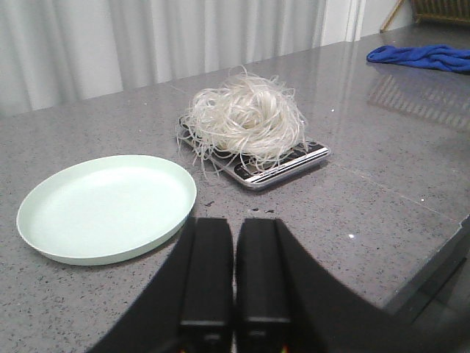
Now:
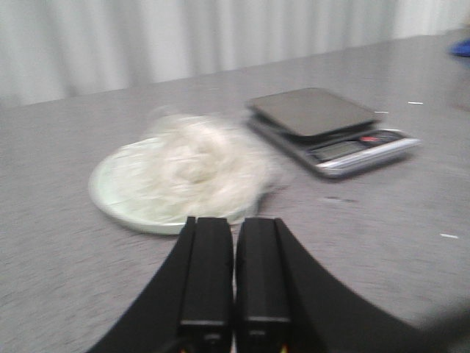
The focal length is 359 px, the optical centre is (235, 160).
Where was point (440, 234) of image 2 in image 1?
[345, 237]
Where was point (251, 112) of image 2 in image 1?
[182, 127]
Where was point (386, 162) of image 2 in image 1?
[304, 171]
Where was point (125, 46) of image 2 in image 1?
[49, 64]
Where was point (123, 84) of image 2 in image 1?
[50, 103]
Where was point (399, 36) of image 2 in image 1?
[323, 43]
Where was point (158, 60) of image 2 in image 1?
[86, 76]
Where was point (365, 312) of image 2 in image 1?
on the gripper
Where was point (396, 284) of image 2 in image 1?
hidden
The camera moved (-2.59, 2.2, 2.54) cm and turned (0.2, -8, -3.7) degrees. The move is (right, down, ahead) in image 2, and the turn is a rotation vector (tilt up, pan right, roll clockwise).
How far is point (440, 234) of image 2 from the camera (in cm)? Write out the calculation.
In image 1: (345, 237)
Lens distortion: small
Without the rotation = (345, 237) rotated by (-0.2, 8, 3.7) degrees = (397, 252)
Disparity in x = 397 - 440 = -43 px
Pixels from centre = 397 - 235 = 162 px
Depth = (focal length × move right - pixels from centre × move ahead) / disparity = (359 × (-2.59) - 162 × 2.54) / (-43) = (-929.81 - 411.48) / (-43) = -1341.29 / (-43) = 31.2 cm
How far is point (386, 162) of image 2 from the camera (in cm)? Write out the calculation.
In image 1: (304, 171)
Lens distortion: small
Without the rotation = (304, 171) rotated by (-0.2, 8, 3.7) degrees = (357, 179)
Disparity in x = 357 - 386 = -29 px
Pixels from centre = 357 - 235 = 122 px
Depth = (focal length × move right - pixels from centre × move ahead) / disparity = (359 × (-2.59) - 122 × 2.54) / (-29) = (-929.81 - 309.88) / (-29) = -1239.69 / (-29) = 42.7 cm
